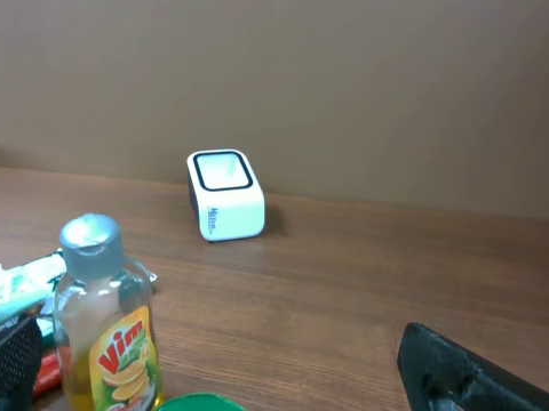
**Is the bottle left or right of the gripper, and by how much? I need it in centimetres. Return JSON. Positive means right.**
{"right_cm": -6.4}

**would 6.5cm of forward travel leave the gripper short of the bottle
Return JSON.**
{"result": true}

